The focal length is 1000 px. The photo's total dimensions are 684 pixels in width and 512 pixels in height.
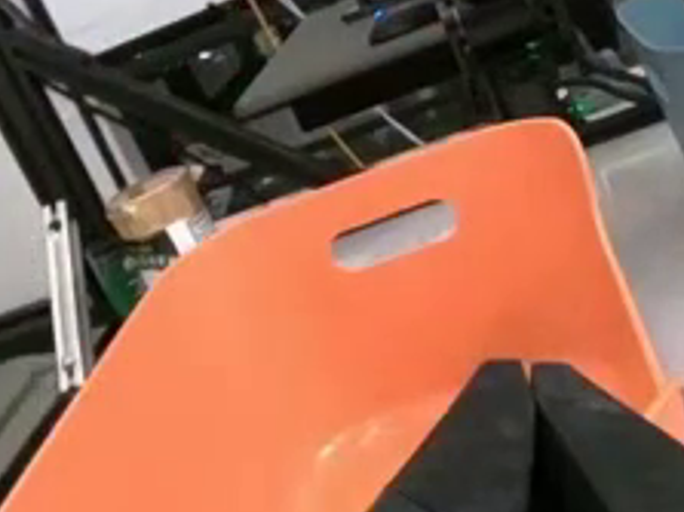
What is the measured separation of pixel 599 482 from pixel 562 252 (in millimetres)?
366

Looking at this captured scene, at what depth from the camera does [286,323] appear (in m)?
0.47

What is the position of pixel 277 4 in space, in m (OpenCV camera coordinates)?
(-0.218, -0.902, 3.576)

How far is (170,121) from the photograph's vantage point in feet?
2.53

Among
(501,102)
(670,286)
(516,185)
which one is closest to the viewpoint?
(516,185)

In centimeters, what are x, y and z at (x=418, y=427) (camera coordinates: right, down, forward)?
(3.7, 8.0, 46.5)

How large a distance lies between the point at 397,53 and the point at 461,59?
0.40 m

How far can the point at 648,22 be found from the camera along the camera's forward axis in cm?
56.0

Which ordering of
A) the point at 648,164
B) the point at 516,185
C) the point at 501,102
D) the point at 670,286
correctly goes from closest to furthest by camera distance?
the point at 516,185
the point at 670,286
the point at 648,164
the point at 501,102

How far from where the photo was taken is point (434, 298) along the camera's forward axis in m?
0.46

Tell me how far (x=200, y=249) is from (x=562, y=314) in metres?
0.17

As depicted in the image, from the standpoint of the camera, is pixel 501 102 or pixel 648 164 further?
pixel 501 102

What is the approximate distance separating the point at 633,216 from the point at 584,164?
0.22 meters

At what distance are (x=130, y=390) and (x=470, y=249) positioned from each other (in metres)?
0.17

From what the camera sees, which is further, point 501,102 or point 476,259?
point 501,102

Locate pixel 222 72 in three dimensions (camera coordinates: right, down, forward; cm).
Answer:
(-42.9, -68.4, 373.2)

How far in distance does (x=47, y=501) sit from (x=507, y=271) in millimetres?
229

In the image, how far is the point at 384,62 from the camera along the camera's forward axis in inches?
44.49

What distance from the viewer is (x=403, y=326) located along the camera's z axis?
469mm

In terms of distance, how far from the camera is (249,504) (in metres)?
0.42

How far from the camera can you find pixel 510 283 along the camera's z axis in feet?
1.48

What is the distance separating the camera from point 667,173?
63.8cm

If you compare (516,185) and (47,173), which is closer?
(516,185)
